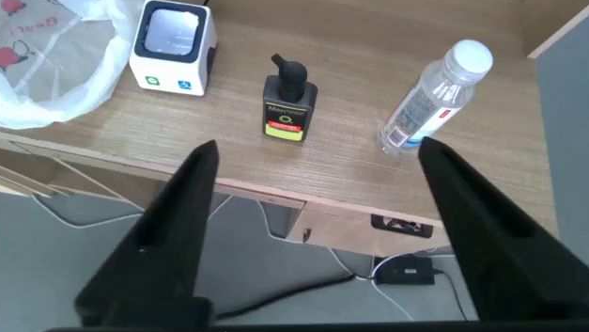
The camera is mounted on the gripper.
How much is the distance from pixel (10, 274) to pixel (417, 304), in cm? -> 136 cm
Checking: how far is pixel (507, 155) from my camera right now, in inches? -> 19 in
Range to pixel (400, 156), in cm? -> 45 cm
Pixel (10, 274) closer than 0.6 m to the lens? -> No
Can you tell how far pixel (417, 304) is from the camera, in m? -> 1.13 m
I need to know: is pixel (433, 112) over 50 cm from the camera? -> No
